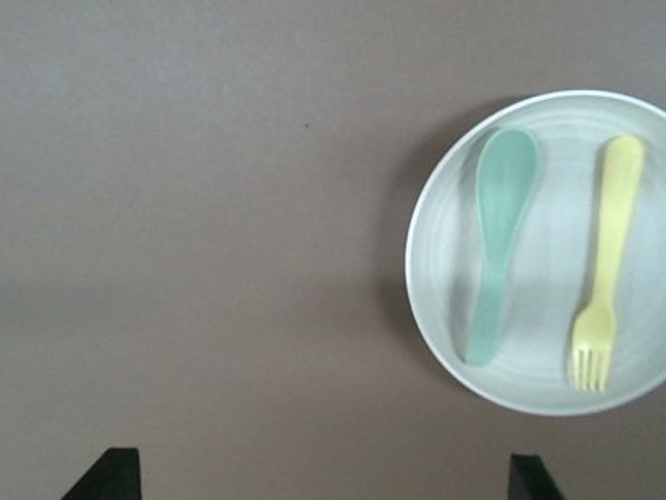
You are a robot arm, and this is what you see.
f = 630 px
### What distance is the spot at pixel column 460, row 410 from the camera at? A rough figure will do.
42cm

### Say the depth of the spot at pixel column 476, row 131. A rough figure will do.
36cm

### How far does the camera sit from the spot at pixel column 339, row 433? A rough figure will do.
42cm

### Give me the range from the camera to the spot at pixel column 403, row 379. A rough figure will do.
41cm

